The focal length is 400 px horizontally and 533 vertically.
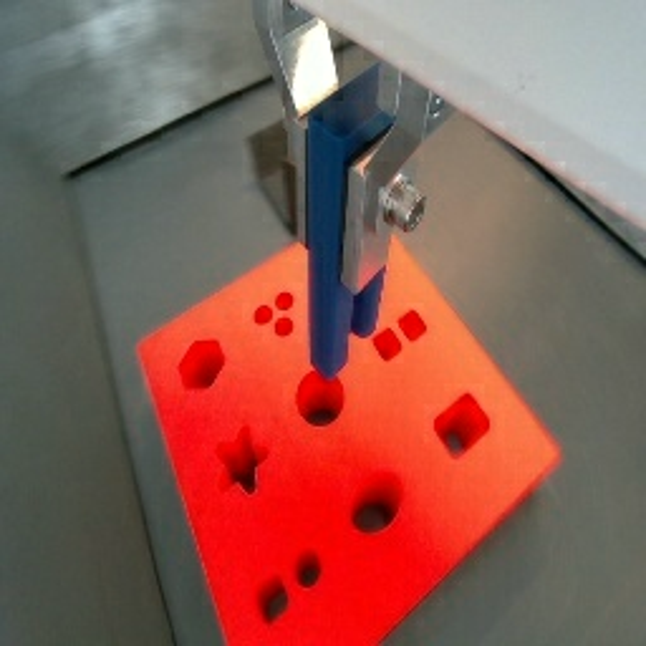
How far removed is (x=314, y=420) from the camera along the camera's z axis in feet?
1.062

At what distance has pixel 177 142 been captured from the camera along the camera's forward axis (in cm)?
52.2

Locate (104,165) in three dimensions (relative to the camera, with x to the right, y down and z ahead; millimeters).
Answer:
(-274, -157, 509)

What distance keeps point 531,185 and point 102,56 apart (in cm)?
53.9

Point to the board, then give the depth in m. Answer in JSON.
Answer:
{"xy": [480, 480], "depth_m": 0.259}

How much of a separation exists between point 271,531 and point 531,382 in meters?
0.244

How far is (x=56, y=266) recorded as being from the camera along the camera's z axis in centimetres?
39.0

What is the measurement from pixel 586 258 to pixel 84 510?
482mm

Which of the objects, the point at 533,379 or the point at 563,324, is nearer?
the point at 533,379

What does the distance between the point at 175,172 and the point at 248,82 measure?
0.502 ft

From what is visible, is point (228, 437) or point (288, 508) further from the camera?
point (228, 437)

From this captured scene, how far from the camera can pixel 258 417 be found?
286 mm

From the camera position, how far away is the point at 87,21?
1.603 feet

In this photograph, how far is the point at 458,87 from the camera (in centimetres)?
7.1

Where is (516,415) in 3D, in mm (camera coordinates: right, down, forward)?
(142, 47, 278)

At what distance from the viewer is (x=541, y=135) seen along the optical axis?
64 millimetres

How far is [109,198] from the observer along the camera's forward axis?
0.480m

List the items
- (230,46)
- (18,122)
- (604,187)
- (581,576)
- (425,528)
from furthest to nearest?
(230,46) → (18,122) → (581,576) → (425,528) → (604,187)
